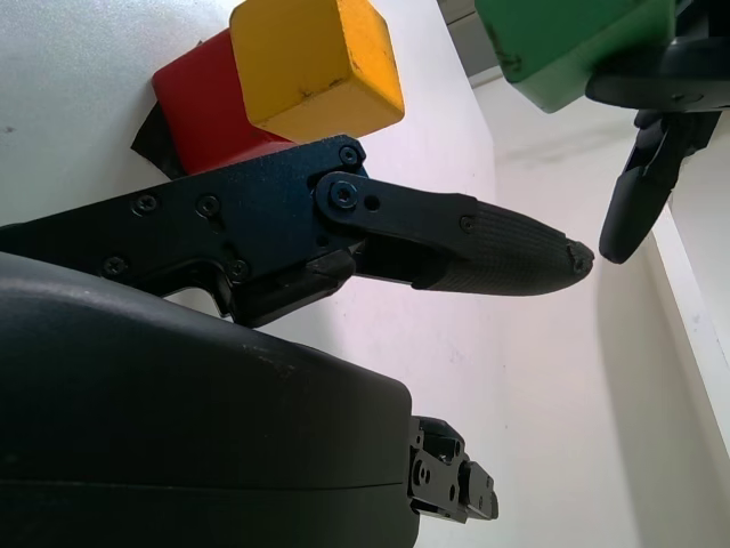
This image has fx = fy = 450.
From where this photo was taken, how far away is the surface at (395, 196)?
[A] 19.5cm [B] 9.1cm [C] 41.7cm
B
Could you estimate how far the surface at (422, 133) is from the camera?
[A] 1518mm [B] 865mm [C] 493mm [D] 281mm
C
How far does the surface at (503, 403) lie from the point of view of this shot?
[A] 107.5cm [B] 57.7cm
B
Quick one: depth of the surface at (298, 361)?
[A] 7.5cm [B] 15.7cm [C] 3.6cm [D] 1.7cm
A
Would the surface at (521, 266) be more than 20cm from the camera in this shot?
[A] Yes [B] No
B
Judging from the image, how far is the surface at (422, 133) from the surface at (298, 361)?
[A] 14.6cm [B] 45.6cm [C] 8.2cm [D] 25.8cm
B
